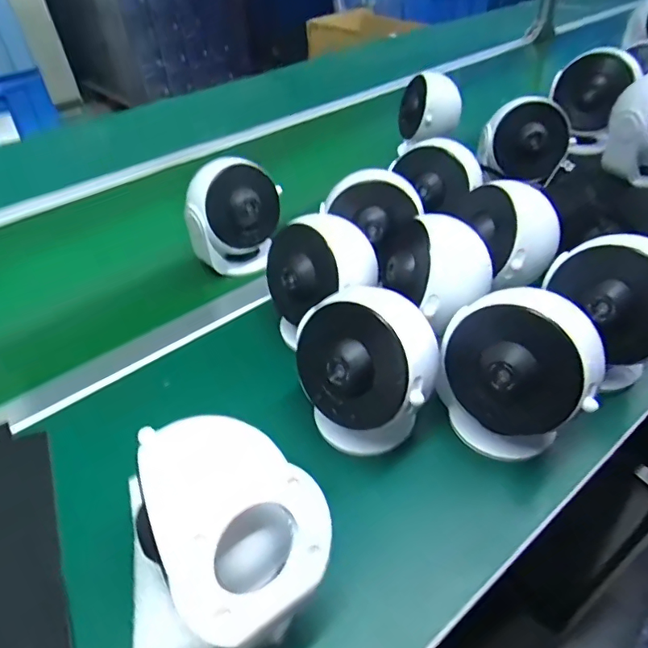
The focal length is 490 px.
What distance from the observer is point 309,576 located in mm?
255

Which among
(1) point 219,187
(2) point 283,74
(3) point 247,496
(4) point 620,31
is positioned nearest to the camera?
(3) point 247,496

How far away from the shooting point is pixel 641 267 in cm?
37.6

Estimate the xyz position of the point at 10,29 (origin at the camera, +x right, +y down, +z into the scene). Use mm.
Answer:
(-1058, -993, 1649)

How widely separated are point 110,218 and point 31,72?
1.211 m

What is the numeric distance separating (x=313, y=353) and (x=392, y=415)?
7.8 cm

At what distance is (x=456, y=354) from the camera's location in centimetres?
37.8

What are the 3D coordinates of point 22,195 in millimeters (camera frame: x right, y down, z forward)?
(-636, -272, 1034)

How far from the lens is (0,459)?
40.9 centimetres

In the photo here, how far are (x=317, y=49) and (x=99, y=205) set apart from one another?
127.9cm

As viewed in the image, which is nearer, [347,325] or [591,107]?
[347,325]

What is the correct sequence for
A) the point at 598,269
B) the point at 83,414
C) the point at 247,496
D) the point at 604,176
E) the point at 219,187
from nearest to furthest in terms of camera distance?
the point at 247,496, the point at 598,269, the point at 83,414, the point at 219,187, the point at 604,176

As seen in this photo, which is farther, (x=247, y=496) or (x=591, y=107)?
(x=591, y=107)

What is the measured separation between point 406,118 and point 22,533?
2.456 ft

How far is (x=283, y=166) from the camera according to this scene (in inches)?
33.99

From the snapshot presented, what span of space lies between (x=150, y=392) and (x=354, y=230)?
0.247 meters

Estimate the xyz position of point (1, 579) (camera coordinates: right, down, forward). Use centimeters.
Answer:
(-22.8, 18.1, 34.6)

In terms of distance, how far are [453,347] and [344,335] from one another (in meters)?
0.088

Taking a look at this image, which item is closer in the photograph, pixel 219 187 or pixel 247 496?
pixel 247 496

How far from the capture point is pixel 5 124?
1798 millimetres

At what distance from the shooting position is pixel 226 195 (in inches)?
21.50

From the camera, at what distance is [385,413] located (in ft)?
1.151

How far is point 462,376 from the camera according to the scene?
380 millimetres
